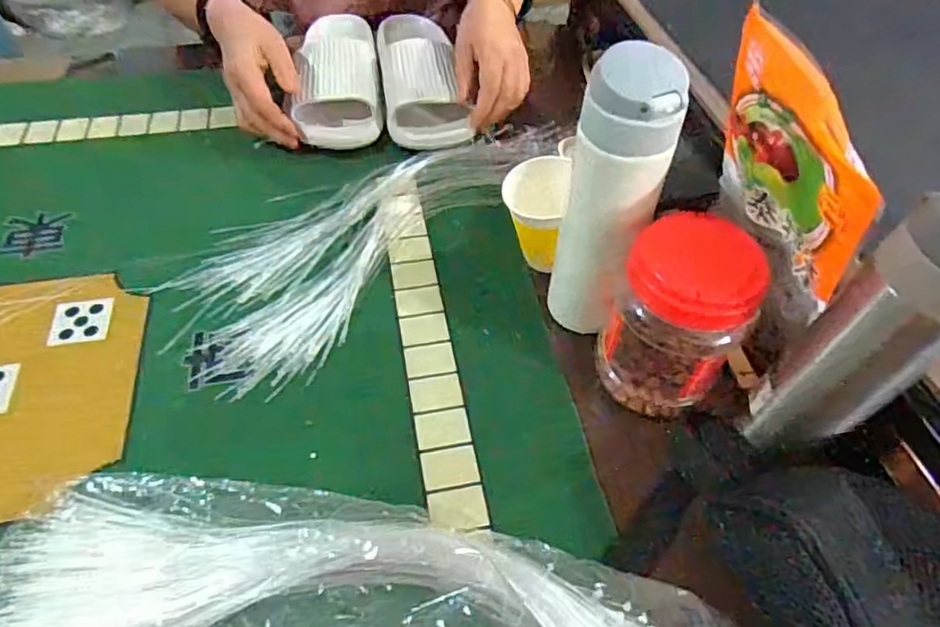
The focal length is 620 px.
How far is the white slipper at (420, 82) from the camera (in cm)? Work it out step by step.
Edges: (407, 14), (435, 149)
Real size across the line of sight ≈ 15.6 cm
Size in the image = √((435 - 407)² + (149 - 14)²) = 138 px
Depth = focal length × real size / size in the image = 620 × 15.6 / 138 = 70.1 cm
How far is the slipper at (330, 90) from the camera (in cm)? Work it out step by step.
Edges: (336, 14), (336, 150)
Real size across the line of sight ≈ 15.3 cm
Size in the image = 150 - 14 = 136 px
Depth = focal length × real size / size in the image = 620 × 15.3 / 136 = 69.8 cm
